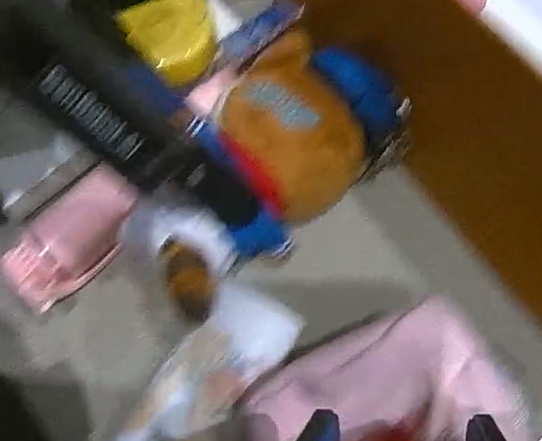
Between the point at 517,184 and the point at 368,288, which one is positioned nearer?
the point at 517,184

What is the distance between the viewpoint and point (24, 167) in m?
0.288

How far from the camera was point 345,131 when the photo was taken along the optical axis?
0.781 ft

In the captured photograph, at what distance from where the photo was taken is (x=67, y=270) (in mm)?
257

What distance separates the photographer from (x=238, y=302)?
0.777 ft

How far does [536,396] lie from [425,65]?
0.424 feet

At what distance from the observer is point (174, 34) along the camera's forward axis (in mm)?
290

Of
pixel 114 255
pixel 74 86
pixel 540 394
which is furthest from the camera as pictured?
pixel 114 255

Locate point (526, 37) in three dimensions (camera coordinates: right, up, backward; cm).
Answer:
(13.2, 10.2, -30.0)

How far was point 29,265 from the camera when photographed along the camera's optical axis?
0.258 meters

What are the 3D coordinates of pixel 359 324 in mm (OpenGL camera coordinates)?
(33, -39, -229)

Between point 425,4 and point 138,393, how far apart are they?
0.584ft

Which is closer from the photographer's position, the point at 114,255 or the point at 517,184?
the point at 517,184

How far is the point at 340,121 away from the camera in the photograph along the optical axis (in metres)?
0.237

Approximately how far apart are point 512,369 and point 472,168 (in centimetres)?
7.8

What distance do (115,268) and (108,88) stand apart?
4.74 inches

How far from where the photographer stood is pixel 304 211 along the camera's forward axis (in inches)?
9.68

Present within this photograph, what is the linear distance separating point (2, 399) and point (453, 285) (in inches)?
7.84

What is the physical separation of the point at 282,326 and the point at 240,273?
0.094 feet

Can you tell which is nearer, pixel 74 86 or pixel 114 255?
pixel 74 86

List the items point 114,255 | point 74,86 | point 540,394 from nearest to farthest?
point 74,86, point 540,394, point 114,255

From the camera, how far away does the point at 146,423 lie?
0.222 meters

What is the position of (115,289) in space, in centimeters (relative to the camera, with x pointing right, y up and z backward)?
(-6.8, -2.8, -26.0)
